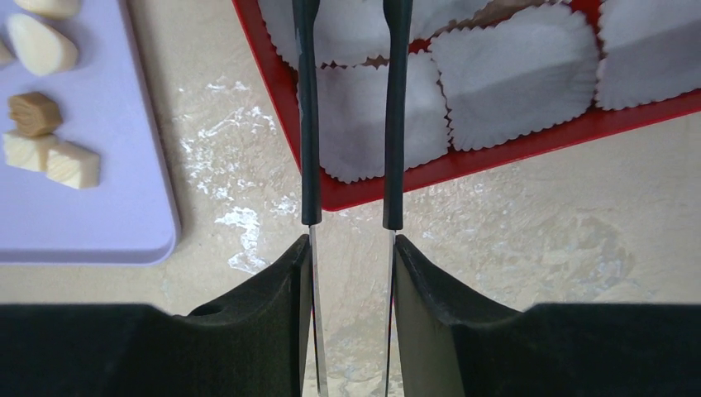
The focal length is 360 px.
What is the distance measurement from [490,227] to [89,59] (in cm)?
28.9

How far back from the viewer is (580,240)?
0.254 meters

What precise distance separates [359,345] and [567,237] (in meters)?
0.185

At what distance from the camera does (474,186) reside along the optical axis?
245 mm

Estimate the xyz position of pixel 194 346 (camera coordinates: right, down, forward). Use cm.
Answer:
(-1.9, 1.7, 4.3)

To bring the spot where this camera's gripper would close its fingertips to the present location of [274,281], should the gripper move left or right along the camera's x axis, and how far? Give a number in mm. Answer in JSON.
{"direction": "left", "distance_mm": 20}

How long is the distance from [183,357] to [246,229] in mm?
239

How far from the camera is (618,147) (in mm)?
228

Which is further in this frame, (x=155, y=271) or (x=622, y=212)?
(x=155, y=271)

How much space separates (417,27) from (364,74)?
41 mm

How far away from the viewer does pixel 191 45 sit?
223 millimetres

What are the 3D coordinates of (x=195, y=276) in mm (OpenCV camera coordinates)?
(-132, 59, 291)

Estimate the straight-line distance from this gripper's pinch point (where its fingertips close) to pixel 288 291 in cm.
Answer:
6.4

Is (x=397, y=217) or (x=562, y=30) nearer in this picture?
(x=397, y=217)

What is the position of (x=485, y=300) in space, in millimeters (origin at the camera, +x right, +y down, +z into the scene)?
(29, 22, 81)

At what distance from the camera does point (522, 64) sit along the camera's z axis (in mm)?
208

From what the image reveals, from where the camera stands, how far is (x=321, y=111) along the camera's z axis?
22.6 cm

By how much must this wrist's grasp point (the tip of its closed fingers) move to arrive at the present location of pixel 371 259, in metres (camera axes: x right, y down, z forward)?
(0.012, 0.026, 0.123)

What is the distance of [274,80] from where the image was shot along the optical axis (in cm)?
18.0

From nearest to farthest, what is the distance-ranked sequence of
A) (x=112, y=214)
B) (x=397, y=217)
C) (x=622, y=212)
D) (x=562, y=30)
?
(x=397, y=217), (x=562, y=30), (x=622, y=212), (x=112, y=214)

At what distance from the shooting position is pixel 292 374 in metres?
0.087

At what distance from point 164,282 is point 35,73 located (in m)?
0.169

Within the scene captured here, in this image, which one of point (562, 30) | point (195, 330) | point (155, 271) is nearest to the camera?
point (195, 330)

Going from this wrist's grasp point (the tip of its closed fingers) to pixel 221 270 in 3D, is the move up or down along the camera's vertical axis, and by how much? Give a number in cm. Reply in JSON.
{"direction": "down", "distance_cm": 3.7}

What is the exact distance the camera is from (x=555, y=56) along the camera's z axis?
20.4 centimetres

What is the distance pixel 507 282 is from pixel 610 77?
0.501ft
